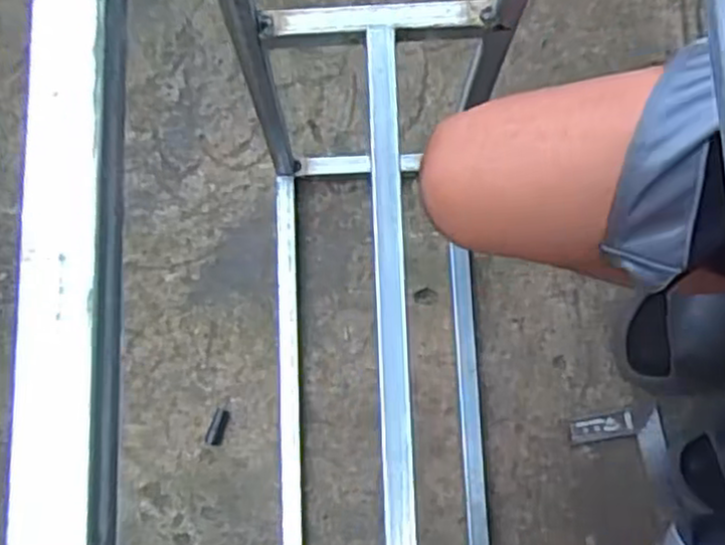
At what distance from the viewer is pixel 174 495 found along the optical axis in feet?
2.43

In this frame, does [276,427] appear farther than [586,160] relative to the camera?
Yes

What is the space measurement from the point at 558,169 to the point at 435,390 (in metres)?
0.36

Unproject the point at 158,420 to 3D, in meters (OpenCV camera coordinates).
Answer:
(-0.215, 0.157, 0.756)

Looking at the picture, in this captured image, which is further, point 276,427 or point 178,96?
point 178,96

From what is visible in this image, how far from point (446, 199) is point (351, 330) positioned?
0.32 m

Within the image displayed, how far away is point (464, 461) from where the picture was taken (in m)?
0.74

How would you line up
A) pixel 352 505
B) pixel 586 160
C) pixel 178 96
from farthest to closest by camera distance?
pixel 178 96 → pixel 352 505 → pixel 586 160

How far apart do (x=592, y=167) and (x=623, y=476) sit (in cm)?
42.9

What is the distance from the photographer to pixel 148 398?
30.00 inches

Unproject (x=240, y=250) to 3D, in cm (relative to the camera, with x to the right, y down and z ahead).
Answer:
(-13.4, -2.4, 79.6)

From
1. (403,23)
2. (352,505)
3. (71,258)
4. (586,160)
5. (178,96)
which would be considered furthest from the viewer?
(178,96)

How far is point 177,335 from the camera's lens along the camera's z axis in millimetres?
774

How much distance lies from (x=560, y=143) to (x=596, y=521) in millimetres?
463

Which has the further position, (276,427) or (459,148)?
(276,427)

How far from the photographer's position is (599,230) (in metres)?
0.47

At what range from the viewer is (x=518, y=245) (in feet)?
1.63

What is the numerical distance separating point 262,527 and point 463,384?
0.25 m

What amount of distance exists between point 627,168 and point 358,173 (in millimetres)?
402

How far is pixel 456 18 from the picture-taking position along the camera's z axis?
513 mm

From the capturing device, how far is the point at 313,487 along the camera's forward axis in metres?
0.75

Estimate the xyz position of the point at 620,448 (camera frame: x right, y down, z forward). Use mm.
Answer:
(268, 183, 757)

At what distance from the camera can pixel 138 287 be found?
78.5 cm
